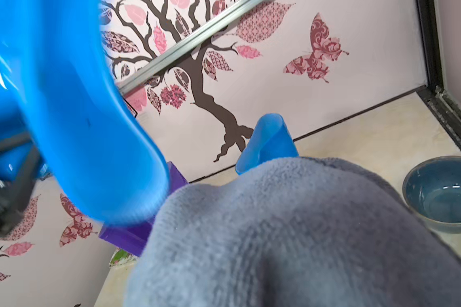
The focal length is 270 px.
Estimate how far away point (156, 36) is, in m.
0.796
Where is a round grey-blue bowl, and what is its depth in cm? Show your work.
Position in the image: (452, 194)
Edges: (452, 156), (452, 232)
Apparent size = 232 − 156 = 76 px
True size ≈ 14.1 cm
Depth = focal length × true size / apparent size = 270 × 14.1 / 76 = 50.1 cm
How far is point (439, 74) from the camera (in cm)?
77.1
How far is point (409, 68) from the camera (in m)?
0.802
